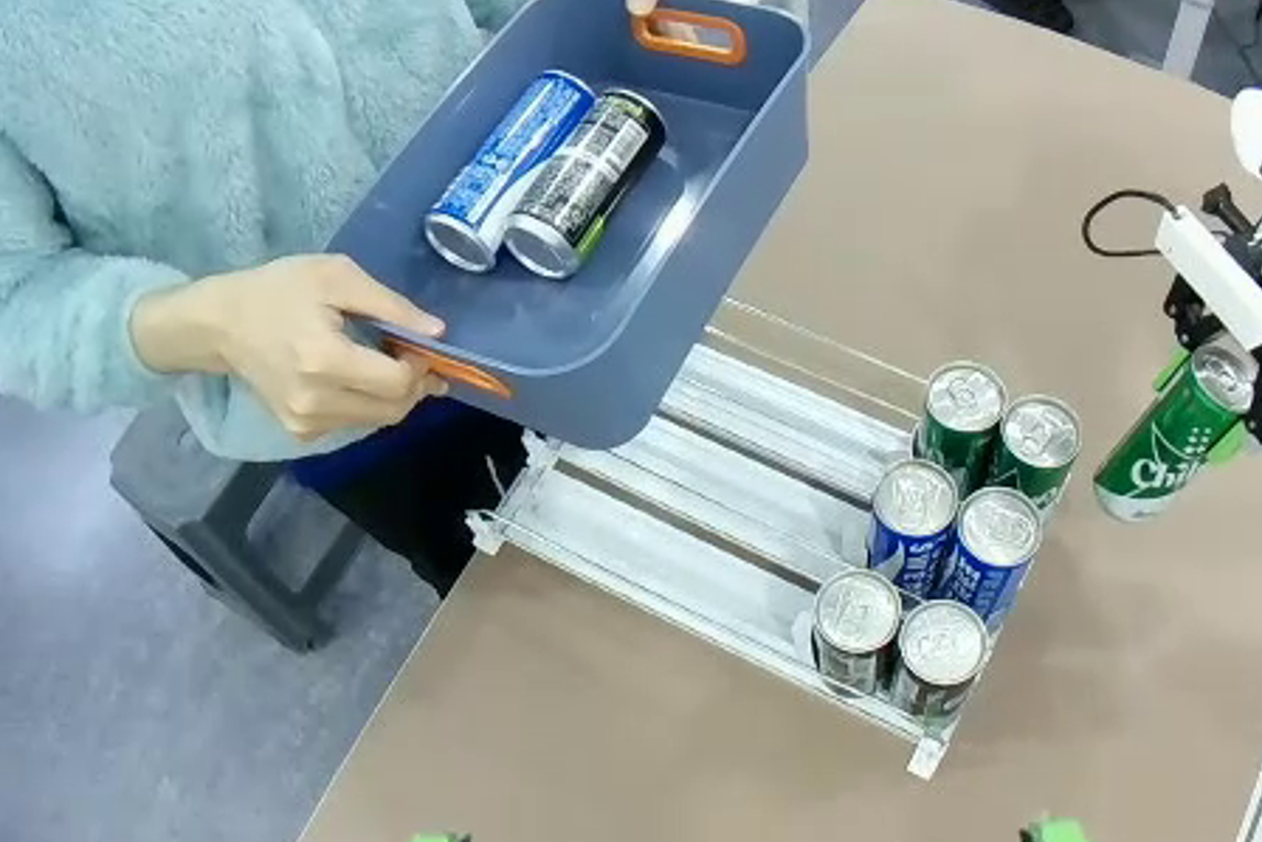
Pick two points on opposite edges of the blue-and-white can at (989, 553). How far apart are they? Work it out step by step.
Real span ≈ 4.5 cm
Opposite edges: (957, 539), (1027, 569)
Apparent span = sqrt((1027 - 957)^2 + (569 - 539)^2) = 76 px
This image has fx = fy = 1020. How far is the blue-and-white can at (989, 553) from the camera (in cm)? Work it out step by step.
Distance from the camera = focal length * real span / apparent span = 1020 * 4.5 / 76 = 60.4 cm
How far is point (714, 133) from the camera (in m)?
0.61
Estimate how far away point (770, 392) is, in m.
0.79
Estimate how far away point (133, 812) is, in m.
1.57
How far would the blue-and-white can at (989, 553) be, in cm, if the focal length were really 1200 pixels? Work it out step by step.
Distance from the camera = focal length * real span / apparent span = 1200 * 4.5 / 76 = 71.1 cm
